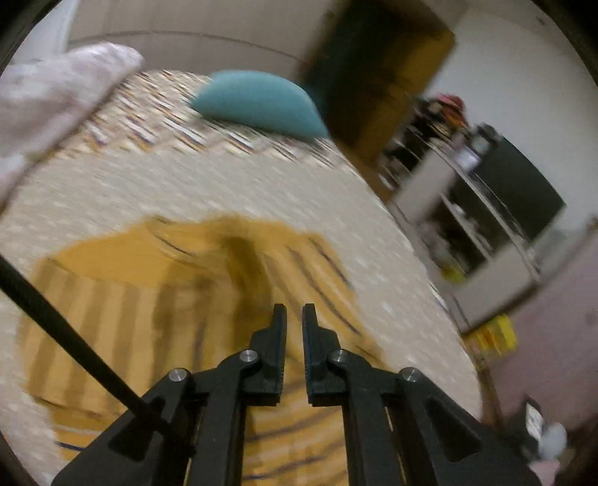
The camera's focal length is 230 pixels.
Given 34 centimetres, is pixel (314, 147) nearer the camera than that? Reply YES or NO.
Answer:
NO.
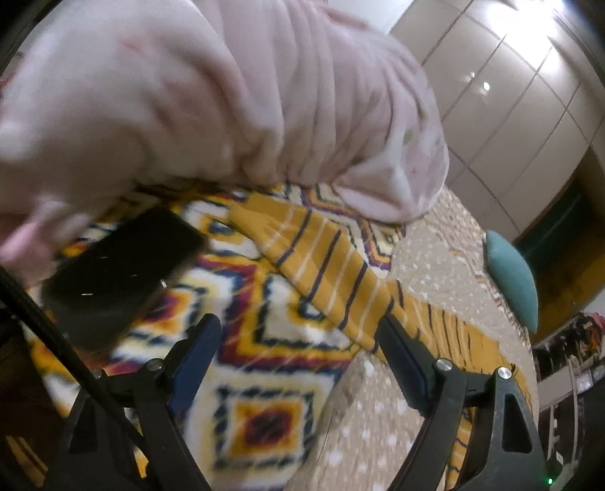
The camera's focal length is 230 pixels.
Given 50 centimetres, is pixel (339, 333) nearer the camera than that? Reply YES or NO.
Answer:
YES.
